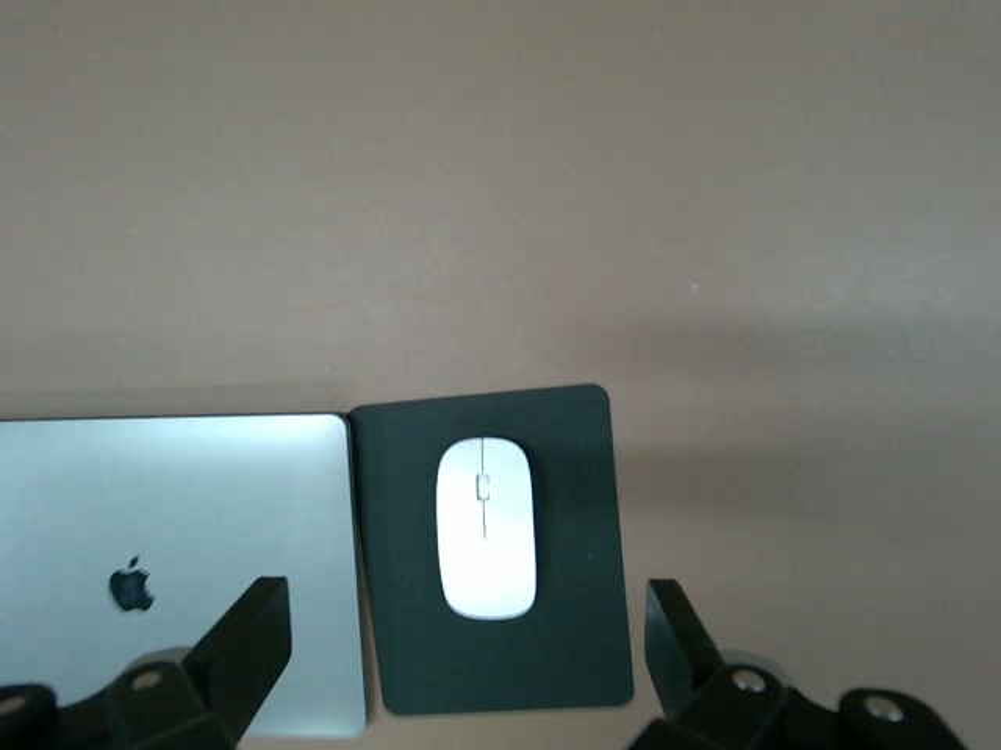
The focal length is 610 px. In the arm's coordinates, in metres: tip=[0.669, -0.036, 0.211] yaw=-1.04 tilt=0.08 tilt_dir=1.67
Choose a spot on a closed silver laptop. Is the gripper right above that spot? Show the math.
Closed silver laptop: at (172, 532)
Where the gripper would land: (512, 468)
Offset right in the image ~ -0.217 m
Offset up in the image ~ -0.041 m
Image right, in the arm's axes = (cos(yaw), sin(yaw)) = (cos(-1.04), sin(-1.04)) = (0.506, -0.862)
Image up, in the arm's axes = (-sin(yaw), cos(yaw)) = (0.862, 0.506)
Move = offset right * image right + offset up * image up = -0.217 * (0.506, -0.862) + (-0.041) * (0.862, 0.506) = (-0.145, 0.166) m
Goal = tip + move = (0.669, -0.036) + (-0.145, 0.166) = (0.524, 0.130) m
Length of the move = sqrt((-0.145)**2 + 0.166**2) = 0.220 m
Lined up (within 0.02 m)? 0.220 >= 0.02, so no
